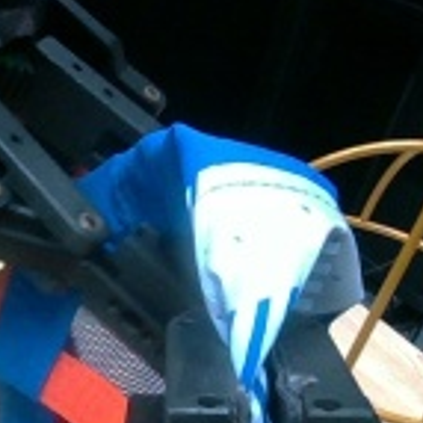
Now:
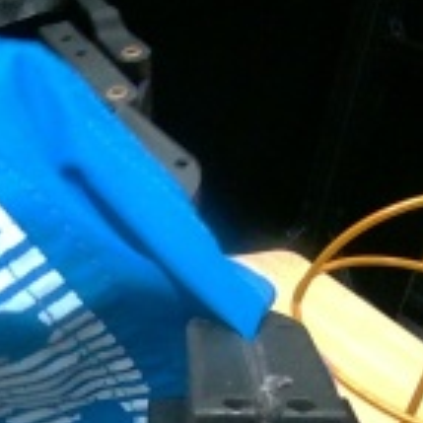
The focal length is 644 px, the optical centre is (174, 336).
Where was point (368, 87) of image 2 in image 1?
[310, 27]
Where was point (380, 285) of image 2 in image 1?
hidden
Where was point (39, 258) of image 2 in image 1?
moved
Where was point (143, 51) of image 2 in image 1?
moved
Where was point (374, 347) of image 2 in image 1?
hidden
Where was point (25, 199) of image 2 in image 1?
moved
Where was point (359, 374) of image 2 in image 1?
hidden
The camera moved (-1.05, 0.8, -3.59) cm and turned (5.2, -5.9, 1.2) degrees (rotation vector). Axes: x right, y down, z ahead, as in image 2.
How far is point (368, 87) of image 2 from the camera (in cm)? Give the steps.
Same point in image 1: (310, 27)
Lens distortion: small
Corrected for the turn = (310, 27) rotated by (-5.2, 5.9, -1.2) degrees = (368, 86)
Parallax in y = 86 - 87 = -1 px, too small to triangulate
Depth by eye ≈ 152.0 cm
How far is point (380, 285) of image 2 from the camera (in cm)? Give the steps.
Same point in image 1: hidden, so can't triangulate
Depth by eye ≈ 177.9 cm
